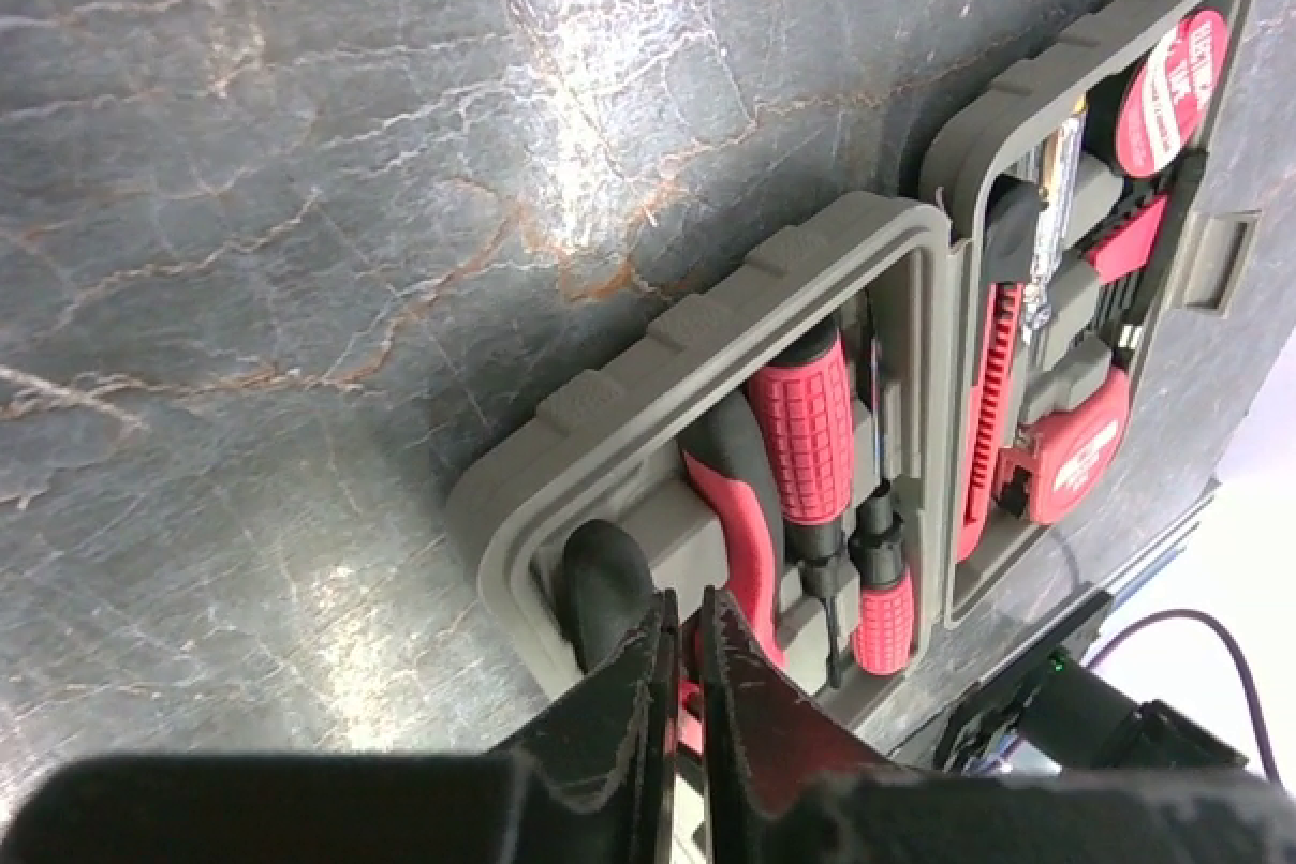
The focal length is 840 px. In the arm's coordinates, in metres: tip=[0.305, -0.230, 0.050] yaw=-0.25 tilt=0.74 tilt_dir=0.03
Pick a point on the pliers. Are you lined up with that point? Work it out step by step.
Pliers: at (741, 517)
Spot straight below the gripper: (626, 557)
Gap right in the picture ≈ 0.032 m
Gap up in the picture ≈ -0.009 m (as if seen from straight overhead; perspective puts the point's pixel above the landing spot)
Picture right, in the arm's axes = (cos(yaw), sin(yaw)) = (cos(-0.25), sin(-0.25)) = (0.969, -0.247)
Picture up, in the arm's axes = (-sin(yaw), cos(yaw)) = (0.247, 0.969)
Move = gap right × picture right + gap up × picture up = 0.032 × (0.969, -0.247) + (-0.009) × (0.247, 0.969) = (0.029, -0.017) m
New position = tip + move = (0.305, -0.230) + (0.029, -0.017) = (0.334, -0.247) m
Distance to move = √(0.029² + (-0.017)²) = 0.034 m
Lined up (within 0.02 m)? 0.034 ≥ 0.02, so no
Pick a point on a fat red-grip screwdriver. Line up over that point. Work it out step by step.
Fat red-grip screwdriver: at (805, 432)
Spot straight below the gripper: (626, 557)
Gap right in the picture ≈ 0.049 m
Gap up in the picture ≈ 0.007 m
Picture right, in the arm's axes = (cos(yaw), sin(yaw)) = (cos(-0.25), sin(-0.25)) = (0.969, -0.247)
Picture up, in the arm's axes = (-sin(yaw), cos(yaw)) = (0.247, 0.969)
Move = gap right × picture right + gap up × picture up = 0.049 × (0.969, -0.247) + 0.007 × (0.247, 0.969) = (0.049, -0.005) m
New position = tip + move = (0.305, -0.230) + (0.049, -0.005) = (0.354, -0.235) m
Distance to move = √(0.049² + (-0.005)²) = 0.049 m
Already lined up (within 0.02 m)? 0.049 ≥ 0.02, so no
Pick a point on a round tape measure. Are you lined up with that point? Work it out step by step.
Round tape measure: at (1181, 86)
Spot straight below the gripper: (626, 557)
Gap right in the picture ≈ 0.188 m
Gap up in the picture ≈ 0.056 m
Picture right, in the arm's axes = (cos(yaw), sin(yaw)) = (cos(-0.25), sin(-0.25)) = (0.969, -0.247)
Picture up, in the arm's axes = (-sin(yaw), cos(yaw)) = (0.247, 0.969)
Move = gap right × picture right + gap up × picture up = 0.188 × (0.969, -0.247) + 0.056 × (0.247, 0.969) = (0.196, 0.008) m
New position = tip + move = (0.305, -0.230) + (0.196, 0.008) = (0.501, -0.222) m
Distance to move = √(0.196² + 0.008²) = 0.196 m
Lined up (within 0.02 m)? 0.196 ≥ 0.02, so no
